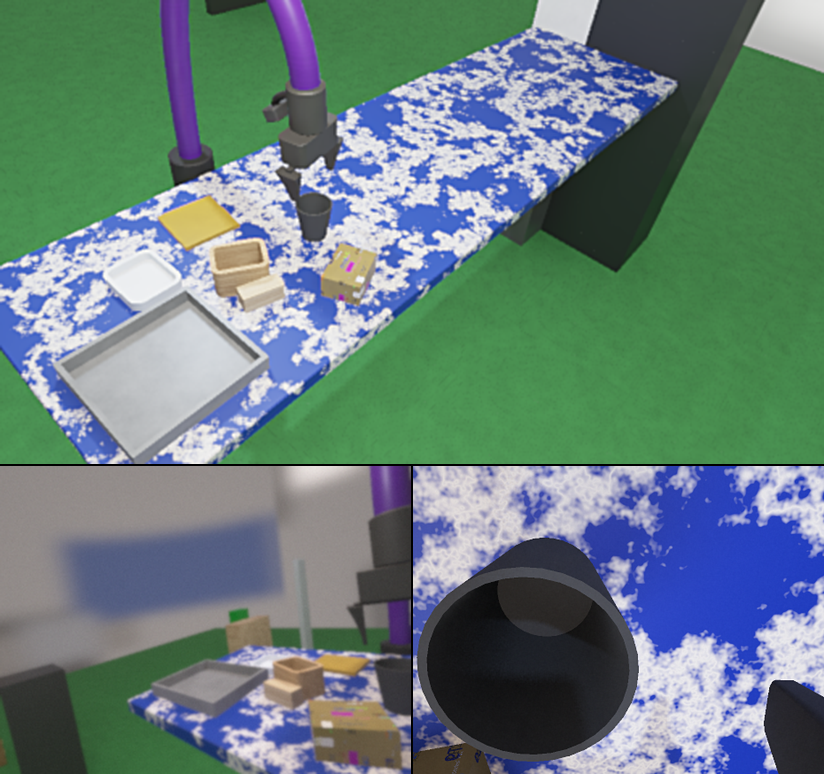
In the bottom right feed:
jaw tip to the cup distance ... 0.094 m
